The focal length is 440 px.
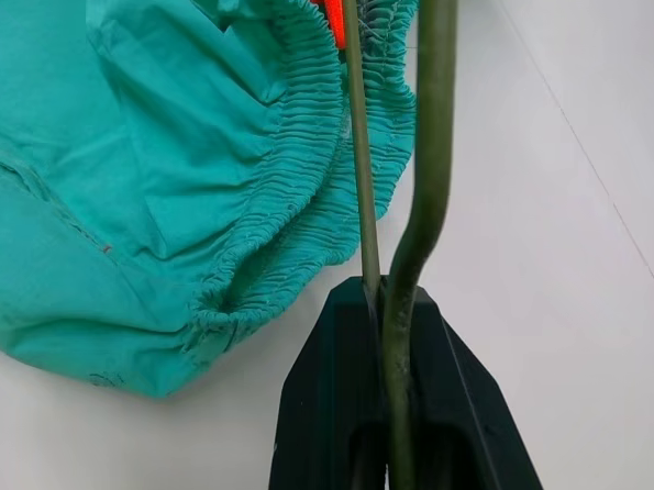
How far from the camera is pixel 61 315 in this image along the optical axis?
0.390 feet

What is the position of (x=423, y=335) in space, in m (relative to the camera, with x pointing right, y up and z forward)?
(0.015, -0.014, 0.069)

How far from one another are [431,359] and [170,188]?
11.3cm

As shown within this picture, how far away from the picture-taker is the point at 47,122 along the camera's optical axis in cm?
13.8

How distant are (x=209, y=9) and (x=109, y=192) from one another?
80 millimetres

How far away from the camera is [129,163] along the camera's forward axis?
0.476ft

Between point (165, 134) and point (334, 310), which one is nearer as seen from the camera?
point (334, 310)

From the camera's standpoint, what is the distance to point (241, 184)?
6.02 inches

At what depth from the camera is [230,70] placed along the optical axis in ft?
0.515

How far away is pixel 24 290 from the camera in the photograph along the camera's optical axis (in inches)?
4.58

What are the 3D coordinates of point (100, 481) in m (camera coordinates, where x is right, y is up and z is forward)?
(-0.065, -0.068, 0.122)

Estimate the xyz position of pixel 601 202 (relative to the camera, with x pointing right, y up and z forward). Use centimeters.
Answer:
(19.1, 2.9, 29.7)

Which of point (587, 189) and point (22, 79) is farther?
point (587, 189)

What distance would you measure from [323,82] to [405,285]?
10.9 centimetres

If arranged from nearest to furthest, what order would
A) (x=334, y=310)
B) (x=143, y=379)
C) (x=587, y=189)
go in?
(x=334, y=310), (x=143, y=379), (x=587, y=189)

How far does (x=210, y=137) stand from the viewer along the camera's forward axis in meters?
0.154

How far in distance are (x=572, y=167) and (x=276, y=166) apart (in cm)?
23.1

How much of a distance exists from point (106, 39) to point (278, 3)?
6.1 cm

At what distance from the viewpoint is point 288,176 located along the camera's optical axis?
0.151 metres

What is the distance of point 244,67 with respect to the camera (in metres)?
0.156

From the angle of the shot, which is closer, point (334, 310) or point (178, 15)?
point (334, 310)

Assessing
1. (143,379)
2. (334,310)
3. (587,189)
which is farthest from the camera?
(587,189)
